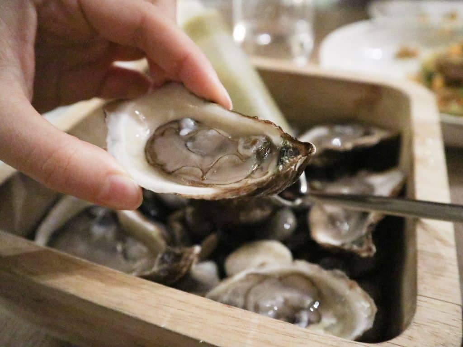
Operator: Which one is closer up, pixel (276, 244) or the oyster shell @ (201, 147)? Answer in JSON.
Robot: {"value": "oyster shell @ (201, 147)"}
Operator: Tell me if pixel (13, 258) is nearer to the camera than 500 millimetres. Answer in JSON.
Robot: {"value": true}
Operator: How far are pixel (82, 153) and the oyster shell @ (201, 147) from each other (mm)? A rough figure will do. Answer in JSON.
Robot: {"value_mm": 48}
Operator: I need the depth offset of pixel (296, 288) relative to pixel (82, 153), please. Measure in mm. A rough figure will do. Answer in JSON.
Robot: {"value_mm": 43}
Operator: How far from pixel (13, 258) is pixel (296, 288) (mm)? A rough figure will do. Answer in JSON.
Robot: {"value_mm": 113}
